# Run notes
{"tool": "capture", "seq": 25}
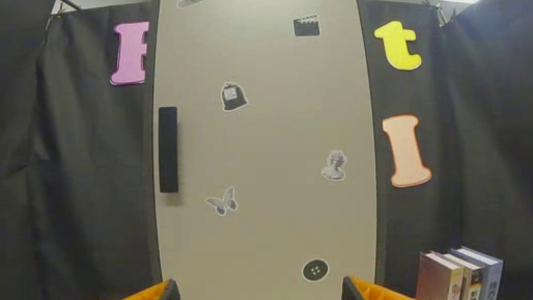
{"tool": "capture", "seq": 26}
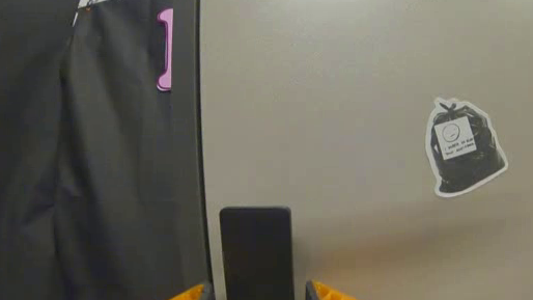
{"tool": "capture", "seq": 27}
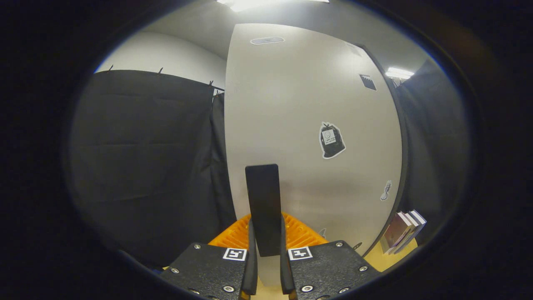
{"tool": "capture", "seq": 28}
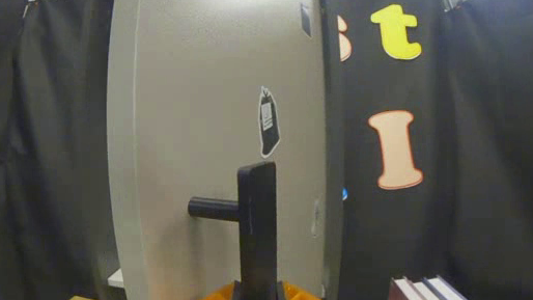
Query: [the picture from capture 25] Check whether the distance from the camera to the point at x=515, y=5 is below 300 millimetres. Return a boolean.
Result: False
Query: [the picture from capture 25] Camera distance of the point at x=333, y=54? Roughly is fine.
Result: 515 millimetres
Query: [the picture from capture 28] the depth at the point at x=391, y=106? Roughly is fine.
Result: 1192 millimetres
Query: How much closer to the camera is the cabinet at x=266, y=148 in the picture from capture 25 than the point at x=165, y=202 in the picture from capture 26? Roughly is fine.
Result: 466 millimetres
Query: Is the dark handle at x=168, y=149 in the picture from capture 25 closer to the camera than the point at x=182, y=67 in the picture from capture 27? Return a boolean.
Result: True
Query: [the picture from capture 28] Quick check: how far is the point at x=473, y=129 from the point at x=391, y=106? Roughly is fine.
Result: 322 millimetres
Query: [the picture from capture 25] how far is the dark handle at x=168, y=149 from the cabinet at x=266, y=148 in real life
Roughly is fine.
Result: 149 millimetres
